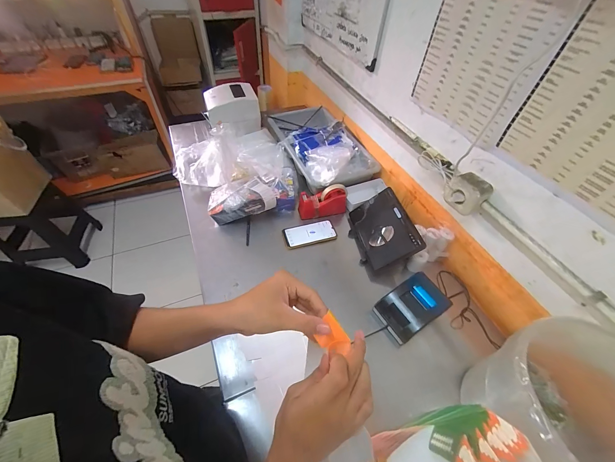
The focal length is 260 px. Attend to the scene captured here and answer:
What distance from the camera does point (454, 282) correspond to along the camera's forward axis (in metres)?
0.77

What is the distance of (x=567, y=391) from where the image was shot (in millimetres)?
514

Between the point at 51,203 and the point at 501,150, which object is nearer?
the point at 501,150

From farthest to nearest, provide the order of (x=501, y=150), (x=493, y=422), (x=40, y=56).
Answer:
(x=40, y=56), (x=501, y=150), (x=493, y=422)

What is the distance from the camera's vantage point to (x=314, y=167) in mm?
921

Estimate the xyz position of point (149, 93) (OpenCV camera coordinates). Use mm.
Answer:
(-1039, -903, 1714)

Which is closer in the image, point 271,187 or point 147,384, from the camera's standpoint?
point 147,384

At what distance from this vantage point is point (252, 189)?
0.82 meters

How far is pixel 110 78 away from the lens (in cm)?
165.0

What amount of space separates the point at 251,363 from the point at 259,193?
0.47m

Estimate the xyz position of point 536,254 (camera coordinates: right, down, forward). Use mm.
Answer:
(477, 49, 545)

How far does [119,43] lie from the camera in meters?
1.76

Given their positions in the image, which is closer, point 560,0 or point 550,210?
point 560,0

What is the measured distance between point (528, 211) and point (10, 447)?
0.78m

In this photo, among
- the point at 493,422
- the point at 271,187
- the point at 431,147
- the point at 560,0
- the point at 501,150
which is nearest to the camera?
the point at 493,422

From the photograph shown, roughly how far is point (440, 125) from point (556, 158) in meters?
0.27

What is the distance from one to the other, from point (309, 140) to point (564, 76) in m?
0.73

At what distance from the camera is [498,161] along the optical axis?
1.915 ft

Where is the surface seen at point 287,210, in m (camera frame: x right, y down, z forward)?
(-0.069, -0.072, 0.919)

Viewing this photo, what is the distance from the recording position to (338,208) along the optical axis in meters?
0.91

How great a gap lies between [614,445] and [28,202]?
219.0 cm

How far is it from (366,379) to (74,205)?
225.3 cm

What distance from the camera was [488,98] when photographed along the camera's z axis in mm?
556
